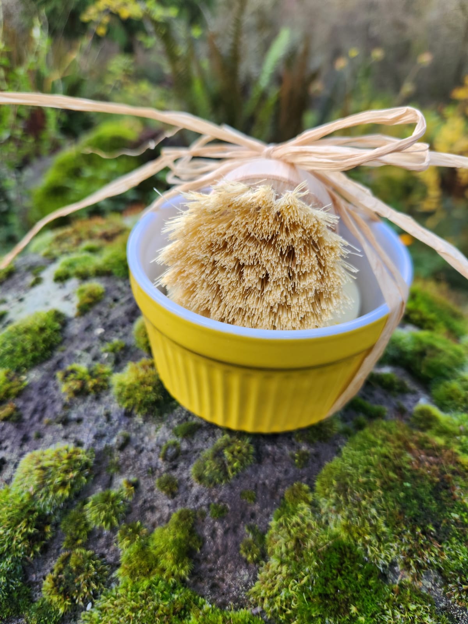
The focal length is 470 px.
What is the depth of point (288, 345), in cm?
13.8
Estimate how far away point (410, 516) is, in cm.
15.7
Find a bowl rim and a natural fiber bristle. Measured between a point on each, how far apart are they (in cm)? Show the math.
Bowl rim: pixel (246, 330), depth ≈ 13.8 cm
Natural fiber bristle: pixel (256, 258), depth ≈ 14.0 cm
Offset in the image plane ≈ 2.1 cm
Depth offset = 14.0 - 13.8 = 0.2 cm
Straight-line distance = √(offset in the image plane² + depth offset²) = √(2.1² + 0.2²) = 2.1 cm
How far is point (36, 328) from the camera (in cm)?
20.8
